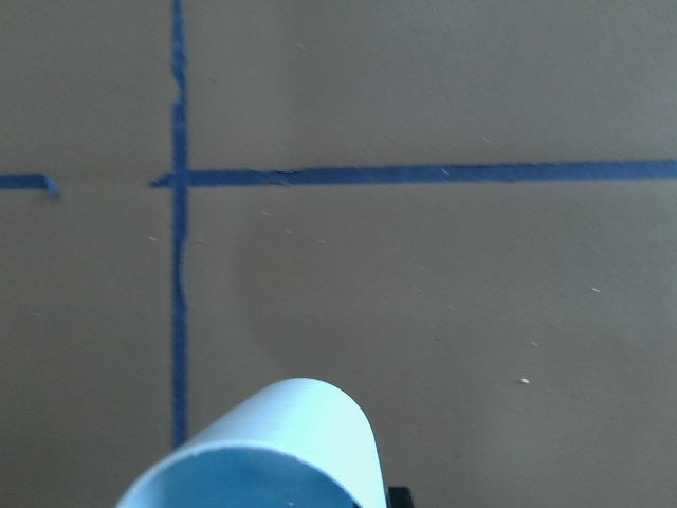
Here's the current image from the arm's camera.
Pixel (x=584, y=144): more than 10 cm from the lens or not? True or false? True.
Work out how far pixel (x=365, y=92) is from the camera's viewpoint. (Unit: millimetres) 277 mm.
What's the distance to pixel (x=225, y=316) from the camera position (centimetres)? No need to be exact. 29 cm.
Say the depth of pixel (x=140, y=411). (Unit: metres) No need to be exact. 0.30 m.
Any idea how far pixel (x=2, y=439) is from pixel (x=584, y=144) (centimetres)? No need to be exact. 39 cm.
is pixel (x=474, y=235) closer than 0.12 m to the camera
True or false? False.
